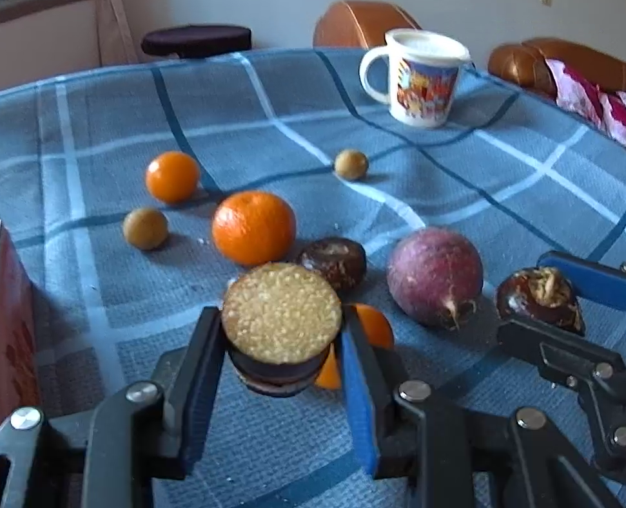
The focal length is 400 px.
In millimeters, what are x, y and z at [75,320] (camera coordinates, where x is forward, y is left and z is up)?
(176, 122, -38)

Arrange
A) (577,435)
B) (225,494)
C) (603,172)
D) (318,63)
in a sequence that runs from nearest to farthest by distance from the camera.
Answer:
(225,494) < (577,435) < (603,172) < (318,63)

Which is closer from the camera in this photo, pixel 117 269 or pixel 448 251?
pixel 448 251

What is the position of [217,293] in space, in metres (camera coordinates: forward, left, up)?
(0.206, 0.051, -0.022)

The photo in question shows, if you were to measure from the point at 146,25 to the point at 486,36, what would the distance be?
88.92 inches

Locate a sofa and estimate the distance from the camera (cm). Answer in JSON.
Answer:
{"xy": [599, 93], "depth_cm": 183.2}

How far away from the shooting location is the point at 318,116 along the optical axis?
0.41 meters

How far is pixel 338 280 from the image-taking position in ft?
0.66

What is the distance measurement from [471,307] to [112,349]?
6.75 inches

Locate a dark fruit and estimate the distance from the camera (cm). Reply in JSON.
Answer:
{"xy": [333, 263], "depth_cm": 20.3}

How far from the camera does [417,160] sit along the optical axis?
1.133ft

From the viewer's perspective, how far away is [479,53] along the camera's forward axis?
2.27m

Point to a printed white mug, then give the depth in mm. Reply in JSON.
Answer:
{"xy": [422, 86], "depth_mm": 391}

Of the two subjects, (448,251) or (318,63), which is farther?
(318,63)

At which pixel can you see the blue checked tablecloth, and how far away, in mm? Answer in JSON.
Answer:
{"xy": [97, 163], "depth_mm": 287}

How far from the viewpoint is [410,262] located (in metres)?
0.18

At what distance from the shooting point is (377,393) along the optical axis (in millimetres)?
82

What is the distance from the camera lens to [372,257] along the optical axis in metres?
0.24

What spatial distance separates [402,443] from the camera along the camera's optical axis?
7.3cm

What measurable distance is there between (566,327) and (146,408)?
5.95 inches

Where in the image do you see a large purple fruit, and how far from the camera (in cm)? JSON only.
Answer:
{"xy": [435, 276], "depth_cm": 17.7}

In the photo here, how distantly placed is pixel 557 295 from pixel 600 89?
2.72 m
